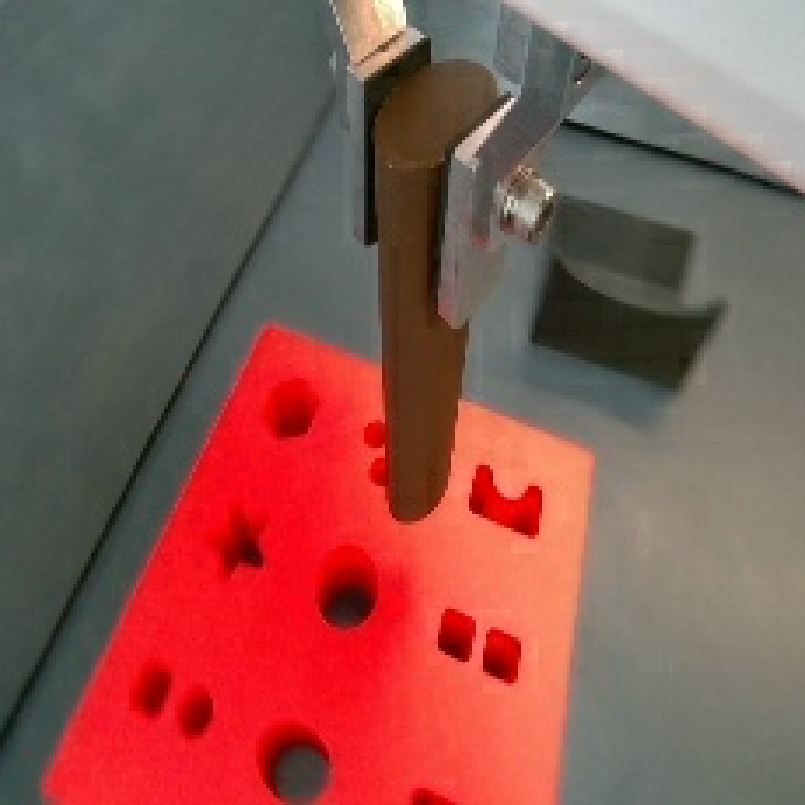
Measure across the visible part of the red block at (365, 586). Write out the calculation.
Real size ≈ 23.6 cm
Endpoints: (150, 564), (574, 609)
Size in the image = √((574 − 150)² + (609 − 564)²) = 426 px
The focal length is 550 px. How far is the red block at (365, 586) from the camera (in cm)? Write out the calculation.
Distance from the camera = focal length × real size / size in the image = 550 × 23.6 / 426 = 30.5 cm
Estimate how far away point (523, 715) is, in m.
0.274
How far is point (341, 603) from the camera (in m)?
0.336
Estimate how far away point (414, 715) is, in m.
0.274
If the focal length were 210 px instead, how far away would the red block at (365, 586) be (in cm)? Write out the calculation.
Distance from the camera = focal length × real size / size in the image = 210 × 23.6 / 426 = 11.6 cm
